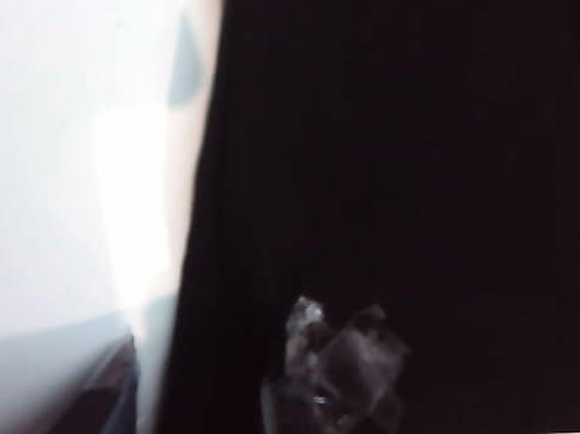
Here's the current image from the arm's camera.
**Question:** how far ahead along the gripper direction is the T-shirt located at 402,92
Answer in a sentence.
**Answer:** In the gripper's forward direction, the gap from the tips to the T-shirt located at 402,92 measures 5.6 cm.

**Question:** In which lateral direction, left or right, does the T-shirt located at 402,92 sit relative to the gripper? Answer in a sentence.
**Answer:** To center on the T-shirt located at 402,92, the arm must translate right.

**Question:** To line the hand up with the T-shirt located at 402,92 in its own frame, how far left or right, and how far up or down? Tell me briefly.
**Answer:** You'd move 4.4 cm to the right and 2.6 cm up.

